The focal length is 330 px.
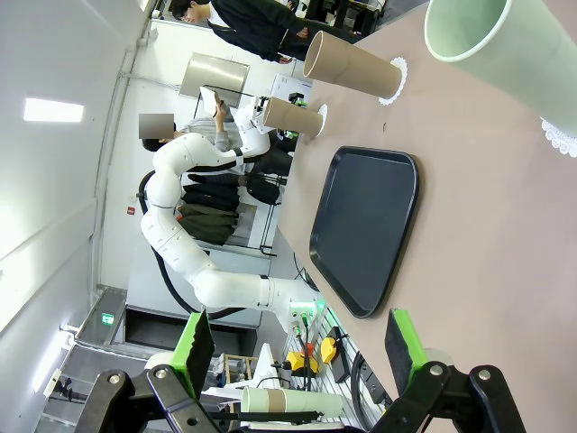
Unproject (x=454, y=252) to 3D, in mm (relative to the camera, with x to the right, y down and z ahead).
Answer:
(187, 30, 342)

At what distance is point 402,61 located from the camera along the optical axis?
51.4 centimetres

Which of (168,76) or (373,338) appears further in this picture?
(168,76)

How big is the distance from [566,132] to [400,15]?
2582 mm

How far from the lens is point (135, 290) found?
4.168 meters

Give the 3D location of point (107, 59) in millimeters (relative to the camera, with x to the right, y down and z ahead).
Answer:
(-2019, -1836, 2896)

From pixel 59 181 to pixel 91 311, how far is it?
2207 millimetres

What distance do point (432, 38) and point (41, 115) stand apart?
9.644 ft

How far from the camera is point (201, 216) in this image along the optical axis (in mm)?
4135

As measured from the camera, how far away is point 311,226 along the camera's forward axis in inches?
32.42

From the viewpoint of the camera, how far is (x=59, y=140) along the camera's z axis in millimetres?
2469

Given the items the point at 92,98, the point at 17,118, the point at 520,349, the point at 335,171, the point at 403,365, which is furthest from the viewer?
the point at 92,98

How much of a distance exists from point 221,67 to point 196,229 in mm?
2168

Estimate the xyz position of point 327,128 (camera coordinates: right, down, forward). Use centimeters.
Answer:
(9.7, -25.5, 83.5)

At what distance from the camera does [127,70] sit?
3.430 m

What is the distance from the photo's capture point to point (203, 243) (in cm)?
442.4

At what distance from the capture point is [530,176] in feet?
0.827

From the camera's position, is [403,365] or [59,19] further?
[59,19]

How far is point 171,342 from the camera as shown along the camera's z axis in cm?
514.5

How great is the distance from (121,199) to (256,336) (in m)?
2.731

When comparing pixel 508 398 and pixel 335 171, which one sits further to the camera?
pixel 335 171

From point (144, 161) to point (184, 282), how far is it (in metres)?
1.755

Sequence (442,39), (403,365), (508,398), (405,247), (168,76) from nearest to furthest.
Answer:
(508,398)
(403,365)
(442,39)
(405,247)
(168,76)
